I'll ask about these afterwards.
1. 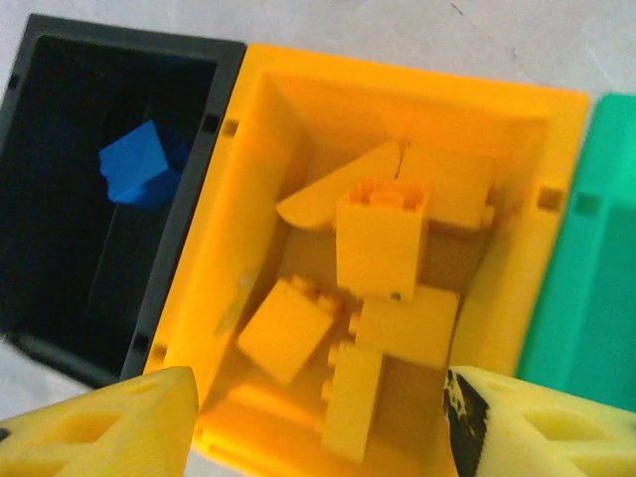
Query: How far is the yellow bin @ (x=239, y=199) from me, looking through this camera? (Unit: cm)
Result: 15.7cm
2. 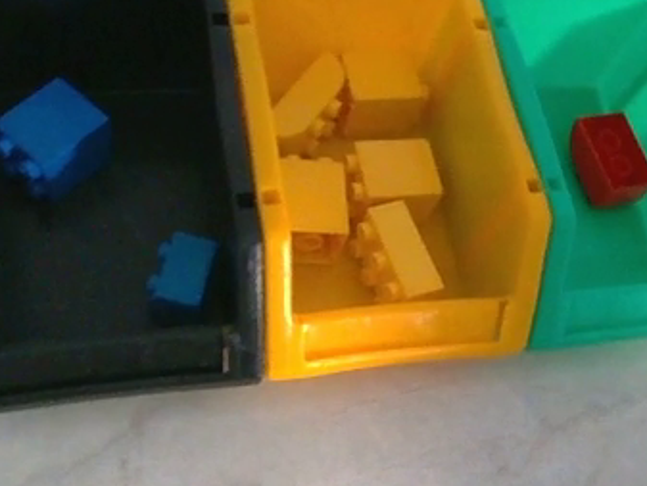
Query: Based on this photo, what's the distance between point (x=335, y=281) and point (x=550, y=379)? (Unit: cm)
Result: 11.8cm
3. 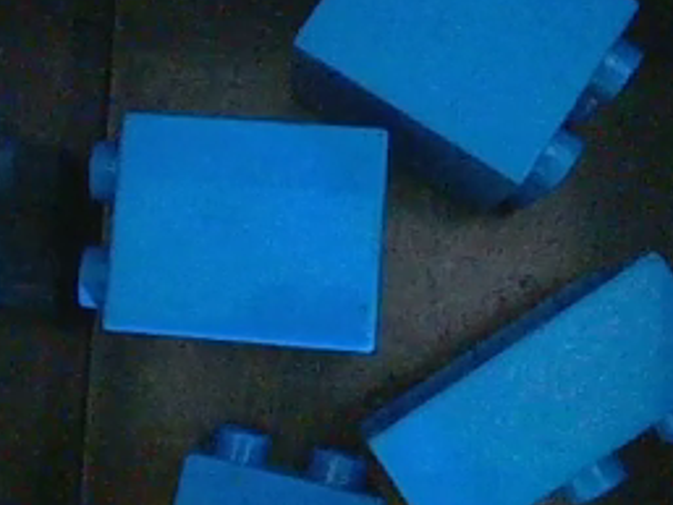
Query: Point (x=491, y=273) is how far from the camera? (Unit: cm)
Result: 17.9cm
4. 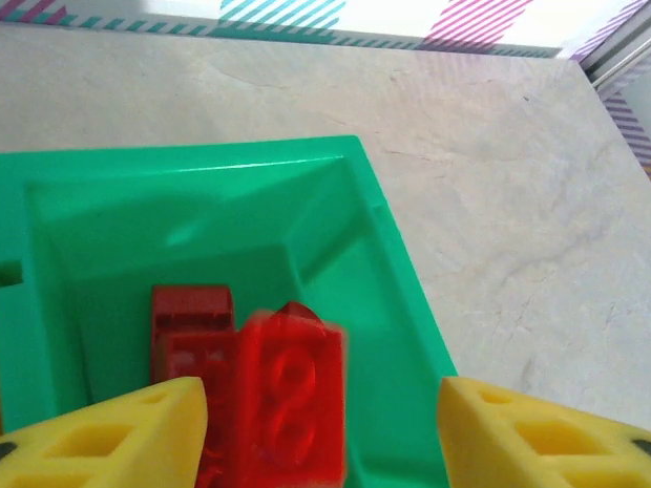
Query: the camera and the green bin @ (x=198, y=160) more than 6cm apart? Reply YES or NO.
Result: YES
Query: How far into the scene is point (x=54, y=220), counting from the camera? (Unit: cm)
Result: 12.6cm
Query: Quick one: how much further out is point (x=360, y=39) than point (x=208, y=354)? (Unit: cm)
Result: 19.1cm
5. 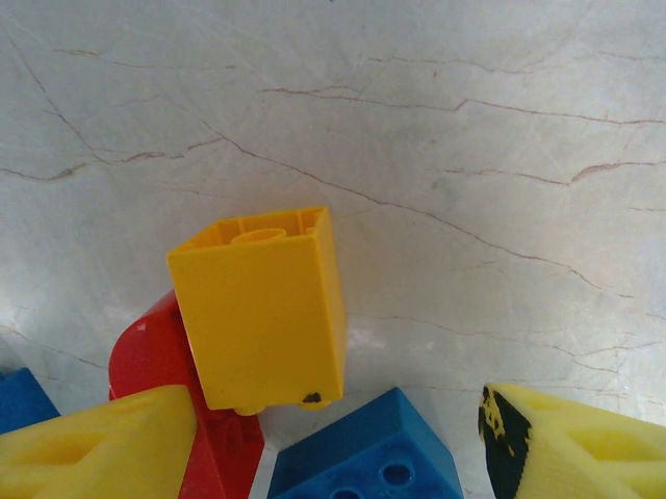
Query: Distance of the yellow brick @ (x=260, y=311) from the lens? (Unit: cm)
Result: 8.5cm
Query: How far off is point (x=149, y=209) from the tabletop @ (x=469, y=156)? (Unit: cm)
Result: 8.7cm
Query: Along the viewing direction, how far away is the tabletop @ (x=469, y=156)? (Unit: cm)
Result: 10.3cm
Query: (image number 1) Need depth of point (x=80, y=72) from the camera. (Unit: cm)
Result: 20.6cm
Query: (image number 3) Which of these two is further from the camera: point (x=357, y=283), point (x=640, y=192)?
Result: Point (x=640, y=192)
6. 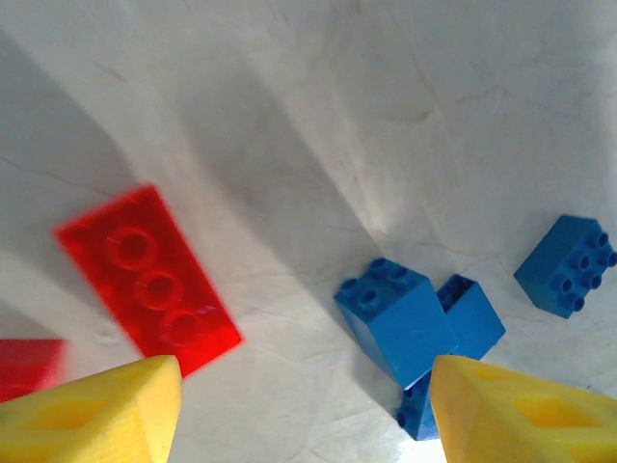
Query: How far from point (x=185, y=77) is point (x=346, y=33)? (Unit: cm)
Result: 6.7cm
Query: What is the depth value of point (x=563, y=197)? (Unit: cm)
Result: 21.5cm
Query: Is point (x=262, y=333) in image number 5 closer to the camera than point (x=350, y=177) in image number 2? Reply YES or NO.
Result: YES
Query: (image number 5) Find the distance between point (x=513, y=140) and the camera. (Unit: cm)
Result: 10.1cm
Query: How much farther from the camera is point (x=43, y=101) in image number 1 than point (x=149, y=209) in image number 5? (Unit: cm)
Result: 8.0cm
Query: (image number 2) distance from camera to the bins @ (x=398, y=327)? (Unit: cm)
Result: 32.0cm
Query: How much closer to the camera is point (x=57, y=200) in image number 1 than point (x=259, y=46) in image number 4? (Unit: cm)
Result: 5.4cm
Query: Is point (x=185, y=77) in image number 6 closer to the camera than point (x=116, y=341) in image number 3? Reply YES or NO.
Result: YES
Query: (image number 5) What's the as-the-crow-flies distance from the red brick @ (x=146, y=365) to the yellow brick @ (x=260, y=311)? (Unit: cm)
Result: 3.0cm
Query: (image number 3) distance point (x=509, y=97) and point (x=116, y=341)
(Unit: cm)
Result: 7.6cm
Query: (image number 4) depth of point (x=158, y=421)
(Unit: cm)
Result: 6.9cm
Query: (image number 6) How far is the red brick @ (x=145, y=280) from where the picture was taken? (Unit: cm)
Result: 12.2cm
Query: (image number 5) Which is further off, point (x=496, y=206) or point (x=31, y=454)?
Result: Point (x=496, y=206)
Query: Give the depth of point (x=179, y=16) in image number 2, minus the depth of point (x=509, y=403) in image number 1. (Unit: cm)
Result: 28.8cm
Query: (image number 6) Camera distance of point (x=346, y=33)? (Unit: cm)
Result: 15.3cm
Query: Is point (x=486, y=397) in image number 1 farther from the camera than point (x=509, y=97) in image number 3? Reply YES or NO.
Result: NO
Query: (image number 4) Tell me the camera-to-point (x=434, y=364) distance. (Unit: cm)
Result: 13.3cm
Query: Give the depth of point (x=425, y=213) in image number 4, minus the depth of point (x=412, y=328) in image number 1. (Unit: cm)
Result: 10.0cm
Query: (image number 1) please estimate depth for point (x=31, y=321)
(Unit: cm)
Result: 22.0cm
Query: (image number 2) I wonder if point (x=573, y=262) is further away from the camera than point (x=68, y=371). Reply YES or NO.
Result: YES
